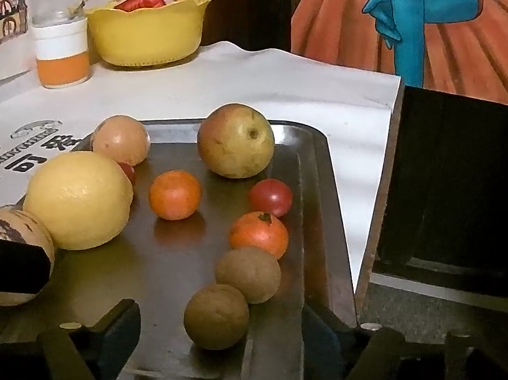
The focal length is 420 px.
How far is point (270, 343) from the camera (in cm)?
17.2
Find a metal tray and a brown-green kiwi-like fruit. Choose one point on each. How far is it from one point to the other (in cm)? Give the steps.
Metal tray: at (159, 261), depth ~ 22.8 cm
Brown-green kiwi-like fruit: at (251, 270), depth ~ 18.1 cm
Offset across the image ~ 4.7 cm
Depth offset = 22.8 - 18.1 = 4.7 cm
Distance = sqrt(offset across the image**2 + depth offset**2) = sqrt(4.7**2 + 4.7**2) = 6.6 cm
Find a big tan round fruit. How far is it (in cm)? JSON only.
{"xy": [78, 195], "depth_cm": 20.9}
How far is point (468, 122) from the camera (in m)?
0.816
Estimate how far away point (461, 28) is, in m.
0.714
